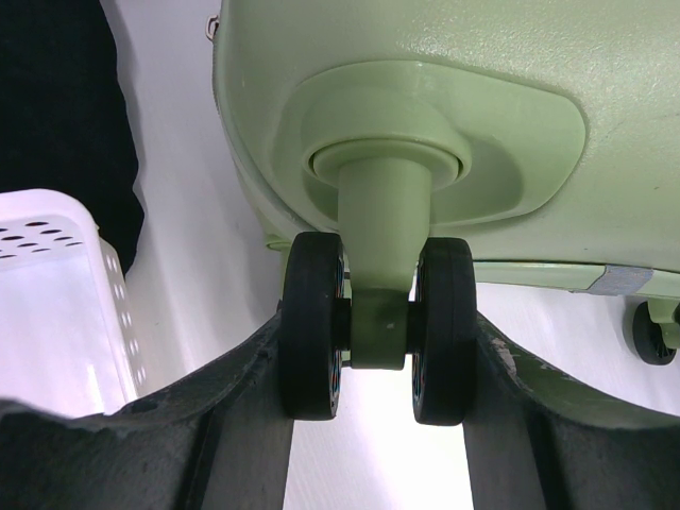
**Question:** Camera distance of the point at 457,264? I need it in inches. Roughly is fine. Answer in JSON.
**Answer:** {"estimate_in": 5}

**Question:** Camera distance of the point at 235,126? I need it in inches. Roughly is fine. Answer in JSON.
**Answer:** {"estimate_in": 6}

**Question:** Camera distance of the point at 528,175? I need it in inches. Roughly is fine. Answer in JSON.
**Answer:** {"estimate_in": 5}

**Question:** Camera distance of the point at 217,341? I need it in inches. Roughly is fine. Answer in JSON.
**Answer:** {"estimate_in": 11}

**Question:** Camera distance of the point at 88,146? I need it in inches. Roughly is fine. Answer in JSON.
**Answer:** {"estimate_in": 11}

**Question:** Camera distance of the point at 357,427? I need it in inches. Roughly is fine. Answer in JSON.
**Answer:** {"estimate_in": 12}

